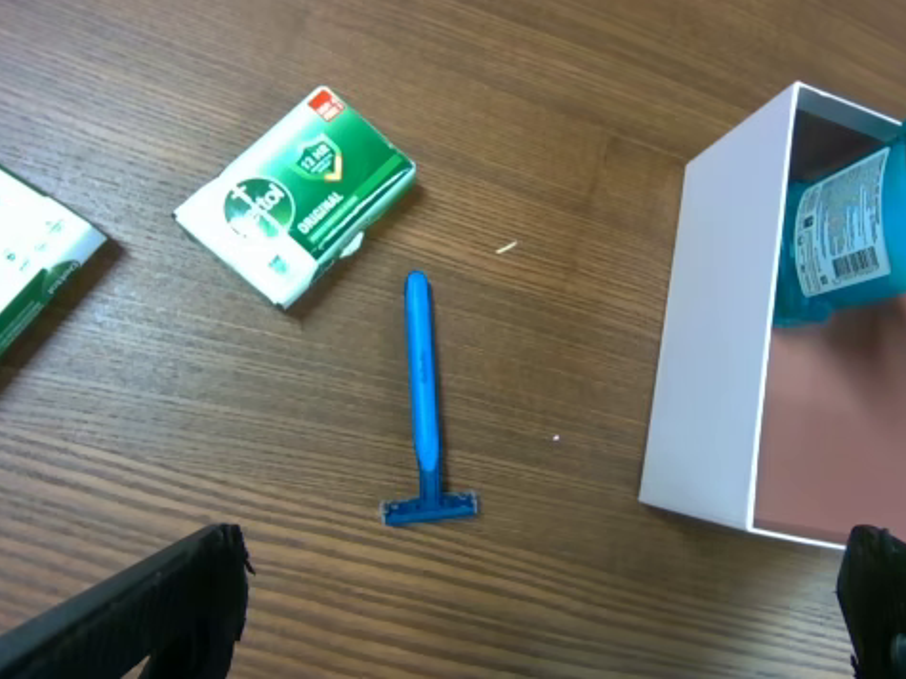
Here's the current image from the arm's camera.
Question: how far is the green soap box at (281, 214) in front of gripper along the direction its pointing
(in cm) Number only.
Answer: 18.2

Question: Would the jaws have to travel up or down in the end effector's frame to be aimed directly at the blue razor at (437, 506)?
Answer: down

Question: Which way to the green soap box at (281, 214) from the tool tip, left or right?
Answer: left

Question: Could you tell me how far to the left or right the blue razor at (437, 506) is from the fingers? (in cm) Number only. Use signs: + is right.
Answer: -4.8

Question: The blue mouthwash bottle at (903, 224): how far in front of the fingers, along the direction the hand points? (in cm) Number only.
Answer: 18.1

